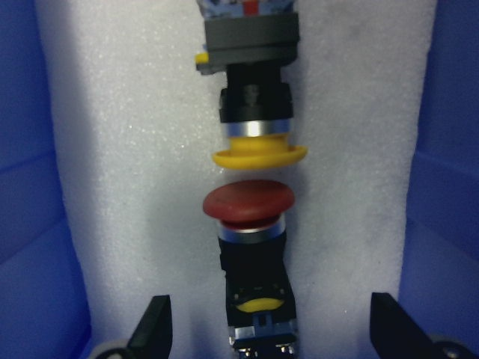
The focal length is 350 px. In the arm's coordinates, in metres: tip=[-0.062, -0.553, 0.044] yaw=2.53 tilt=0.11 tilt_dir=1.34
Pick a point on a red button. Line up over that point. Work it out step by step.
Red button: at (249, 203)
Spot straight below the gripper: (268, 305)
Error right in the picture ≈ -0.007 m
Error up in the picture ≈ 0.052 m
Picture right, in the arm's axes = (cos(yaw), sin(yaw)) = (cos(2.53), sin(2.53)) = (-0.819, 0.574)
Picture up, in the arm's axes = (-sin(yaw), cos(yaw)) = (-0.574, -0.819)
Move = error right * picture right + error up * picture up = -0.007 * (-0.819, 0.574) + 0.052 * (-0.574, -0.819) = (-0.024, -0.047) m
Goal = tip + move = (-0.062, -0.553) + (-0.024, -0.047) = (-0.086, -0.600) m
Distance to move = sqrt((-0.024)^2 + (-0.047)^2) = 0.053 m
Already lined up (within 0.02 m)? 0.053 >= 0.02, so no
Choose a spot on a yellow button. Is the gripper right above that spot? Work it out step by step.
Yellow button: at (260, 155)
Spot straight below the gripper: (268, 305)
Error right in the picture ≈ -0.004 m
Error up in the picture ≈ 0.072 m
Picture right, in the arm's axes = (cos(yaw), sin(yaw)) = (cos(2.53), sin(2.53)) = (-0.819, 0.574)
Picture up, in the arm's axes = (-sin(yaw), cos(yaw)) = (-0.574, -0.819)
Move = error right * picture right + error up * picture up = -0.004 * (-0.819, 0.574) + 0.072 * (-0.574, -0.819) = (-0.038, -0.061) m
Goal = tip + move = (-0.062, -0.553) + (-0.038, -0.061) = (-0.100, -0.614) m
Distance to move = sqrt((-0.038)^2 + (-0.061)^2) = 0.072 m
Lined up (within 0.02 m)? 0.072 >= 0.02, so no
